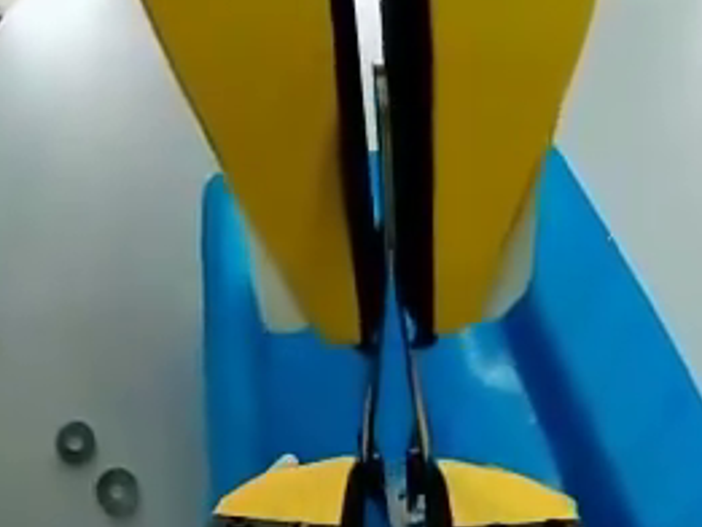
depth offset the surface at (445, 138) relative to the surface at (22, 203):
-8 inches
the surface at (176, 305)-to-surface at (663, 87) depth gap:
4 inches
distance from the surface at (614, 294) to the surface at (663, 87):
9 inches
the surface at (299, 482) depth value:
4 inches
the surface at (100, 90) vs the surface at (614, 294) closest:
the surface at (614, 294)
